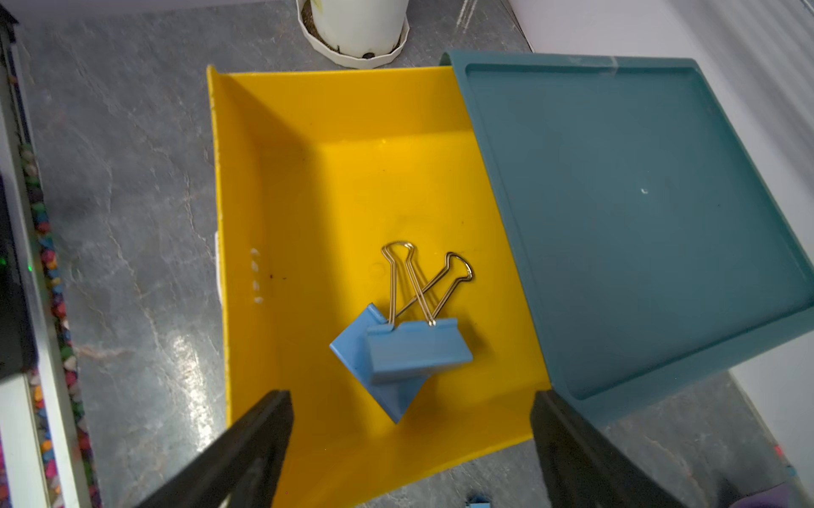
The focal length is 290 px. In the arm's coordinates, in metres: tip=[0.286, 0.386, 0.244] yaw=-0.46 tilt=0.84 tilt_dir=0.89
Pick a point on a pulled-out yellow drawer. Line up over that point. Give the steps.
Pulled-out yellow drawer: pixel (308, 175)
Spot straight below the gripper: (360, 373)
Gap right in the image ≈ -0.054 m
Gap up in the image ≈ 0.124 m
Image right, in the arm's axes = (cos(yaw), sin(yaw)) = (cos(-0.46), sin(-0.46)) = (0.896, -0.444)
Image up, in the arm's axes = (-sin(yaw), cos(yaw)) = (0.444, 0.896)
Move = gap right · image right + gap up · image up = -0.054 · (0.896, -0.444) + 0.124 · (0.444, 0.896) = (0.007, 0.135) m
Goal = tip + move = (0.286, 0.386) + (0.007, 0.135) = (0.293, 0.521) m
Distance to move = √(0.007² + 0.135²) = 0.135 m
Lined up to begin with (within 0.02 m)? 0.135 ≥ 0.02, so no
